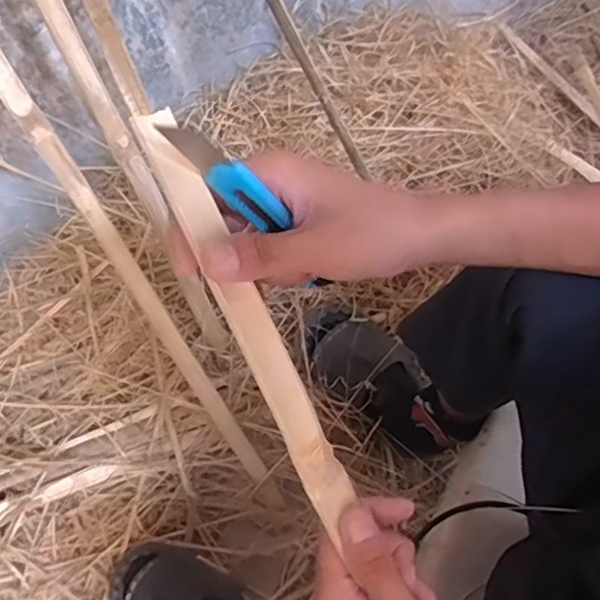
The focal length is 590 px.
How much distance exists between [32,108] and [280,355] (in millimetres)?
430

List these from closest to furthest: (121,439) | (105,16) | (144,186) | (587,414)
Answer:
1. (587,414)
2. (105,16)
3. (144,186)
4. (121,439)

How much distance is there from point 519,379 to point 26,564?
0.751m

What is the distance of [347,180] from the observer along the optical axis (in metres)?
0.313

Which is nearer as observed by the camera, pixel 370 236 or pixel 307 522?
pixel 370 236

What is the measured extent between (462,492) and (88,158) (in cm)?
70.3

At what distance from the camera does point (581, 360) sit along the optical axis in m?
0.467

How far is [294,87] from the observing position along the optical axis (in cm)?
89.4

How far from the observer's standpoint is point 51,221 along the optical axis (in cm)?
91.9

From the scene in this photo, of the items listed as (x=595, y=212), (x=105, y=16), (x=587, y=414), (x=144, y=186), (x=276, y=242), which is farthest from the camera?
(x=144, y=186)

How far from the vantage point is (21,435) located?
3.011ft

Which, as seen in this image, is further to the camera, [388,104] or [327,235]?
[388,104]

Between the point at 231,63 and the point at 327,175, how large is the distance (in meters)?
0.701

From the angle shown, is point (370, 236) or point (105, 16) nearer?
point (370, 236)

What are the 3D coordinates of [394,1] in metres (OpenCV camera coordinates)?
(0.160, -0.509, 1.008)

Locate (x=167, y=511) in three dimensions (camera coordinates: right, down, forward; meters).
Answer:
(-0.196, 0.312, 0.877)

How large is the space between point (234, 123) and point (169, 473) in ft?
1.777

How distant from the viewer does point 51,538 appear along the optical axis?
882 millimetres

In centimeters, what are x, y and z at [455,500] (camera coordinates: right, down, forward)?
(17.8, 23.0, 68.0)

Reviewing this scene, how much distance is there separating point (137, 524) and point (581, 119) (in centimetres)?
104.1

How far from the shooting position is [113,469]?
2.862ft

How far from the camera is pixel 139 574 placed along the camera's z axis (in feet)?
2.643

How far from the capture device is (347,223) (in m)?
0.298
